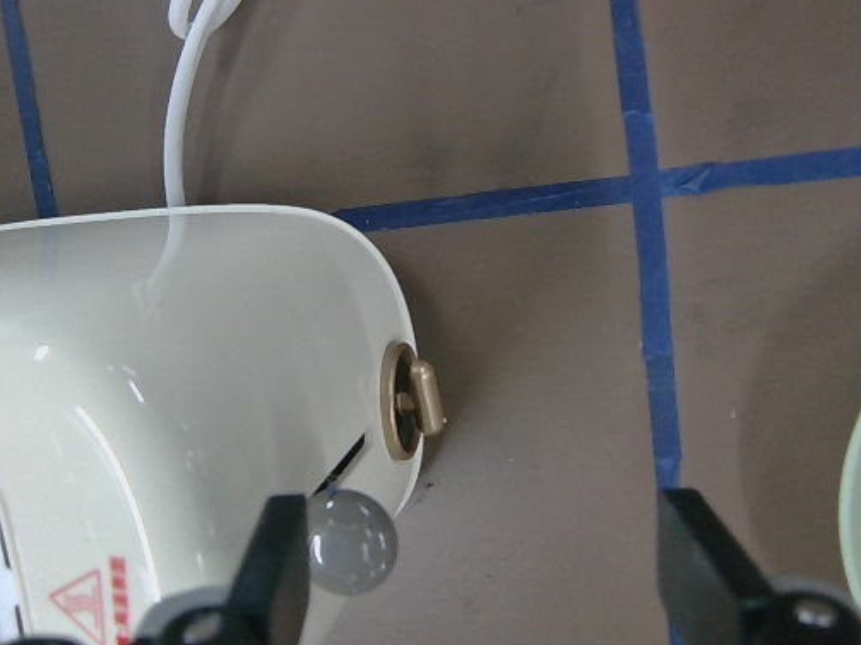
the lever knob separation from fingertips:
3cm.
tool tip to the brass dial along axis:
11cm.
